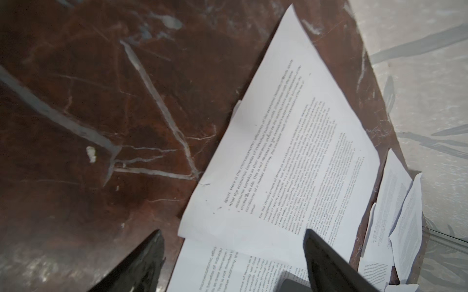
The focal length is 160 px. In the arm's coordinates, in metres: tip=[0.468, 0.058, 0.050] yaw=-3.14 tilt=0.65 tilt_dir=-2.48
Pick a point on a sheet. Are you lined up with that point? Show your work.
Sheet: at (290, 175)
Going straight down, the gripper lands at: (204, 210)
Error right in the image ≈ 0.100 m
Error up in the image ≈ 0.013 m
Image right, in the arm's axes = (cos(yaw), sin(yaw)) = (cos(-3.14), sin(-3.14)) = (-1.000, -0.002)
Image up, in the arm's axes = (-sin(yaw), cos(yaw)) = (0.002, -1.000)
Move = error right · image right + error up · image up = 0.100 · (-1.000, -0.002) + 0.013 · (0.002, -1.000) = (-0.100, -0.013) m
New position = tip + move = (0.468, 0.058) + (-0.100, -0.013) = (0.368, 0.045) m
Length of the move = √((-0.100)² + (-0.013)²) = 0.101 m
Lined up (within 0.02 m)? 0.101 ≥ 0.02, so no
